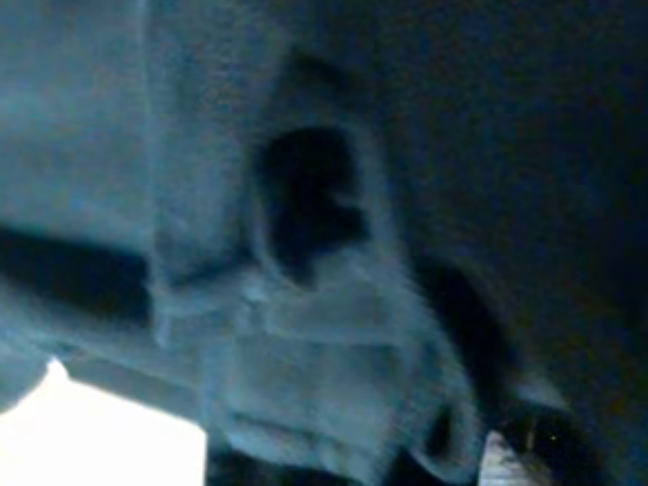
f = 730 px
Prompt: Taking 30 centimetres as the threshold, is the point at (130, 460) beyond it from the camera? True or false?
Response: False.

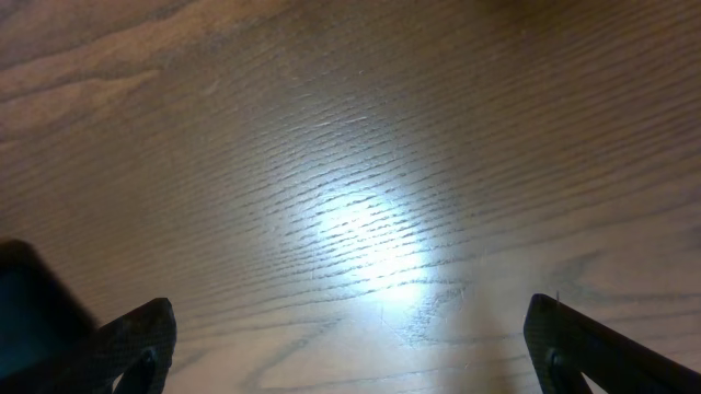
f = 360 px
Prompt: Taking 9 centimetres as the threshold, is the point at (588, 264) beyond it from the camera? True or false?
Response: True.

